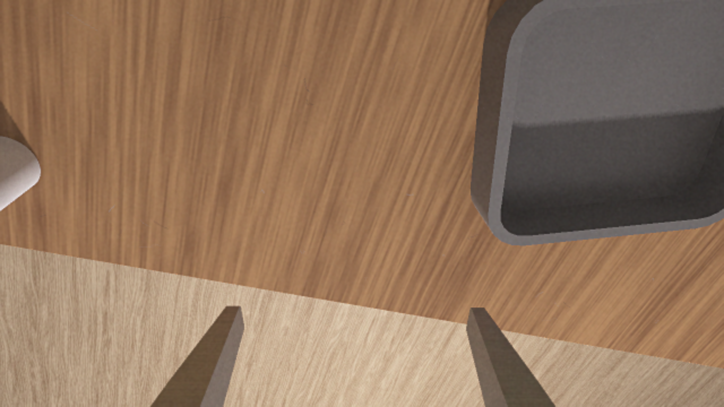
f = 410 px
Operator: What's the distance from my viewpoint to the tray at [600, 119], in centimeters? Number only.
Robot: 22.0
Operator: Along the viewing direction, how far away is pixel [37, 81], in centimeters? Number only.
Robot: 18.8
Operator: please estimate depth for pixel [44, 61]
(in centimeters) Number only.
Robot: 18.4
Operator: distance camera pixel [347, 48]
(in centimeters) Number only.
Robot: 19.3
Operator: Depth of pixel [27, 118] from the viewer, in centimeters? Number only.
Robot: 19.5
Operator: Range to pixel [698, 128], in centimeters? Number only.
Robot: 22.8
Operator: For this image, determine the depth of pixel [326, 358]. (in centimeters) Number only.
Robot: 140.0
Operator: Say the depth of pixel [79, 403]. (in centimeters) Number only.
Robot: 139.3
